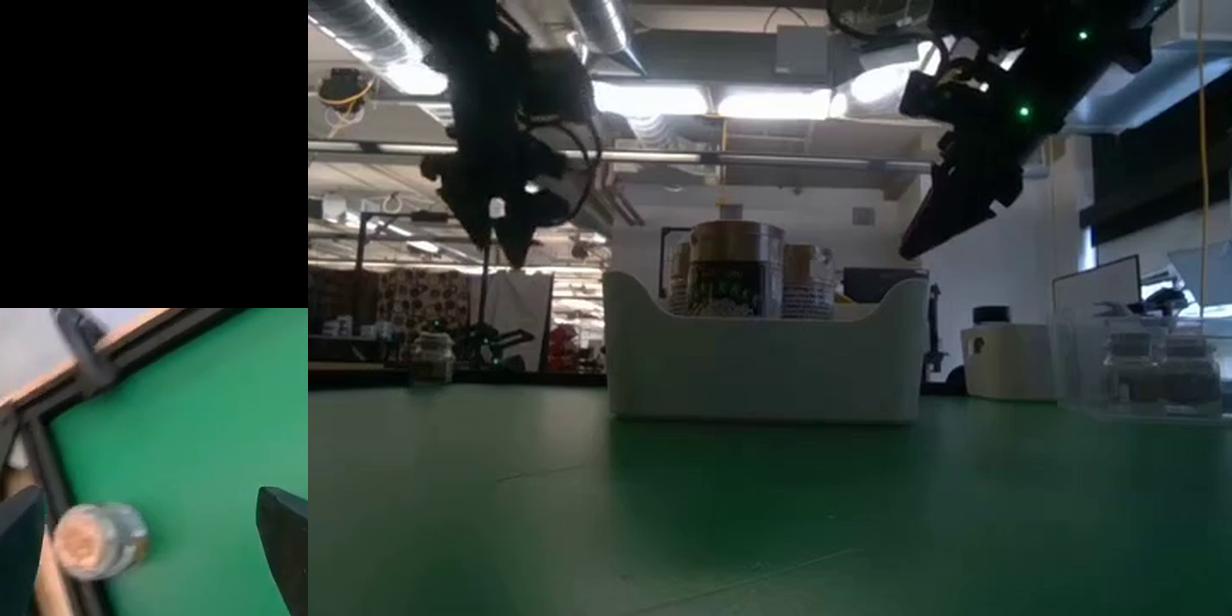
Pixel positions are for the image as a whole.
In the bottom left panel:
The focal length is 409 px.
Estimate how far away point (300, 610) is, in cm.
8.5
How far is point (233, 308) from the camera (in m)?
0.24
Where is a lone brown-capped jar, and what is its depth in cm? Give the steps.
Location: (97, 539)
Endpoints: (101, 503), (101, 578)
Size in pixels = 578 - 503 = 75 px
Real size: about 4.1 cm
Depth = focal length * real size / size in pixels = 409 * 4.1 / 75 = 22.4 cm
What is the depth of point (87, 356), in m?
0.26
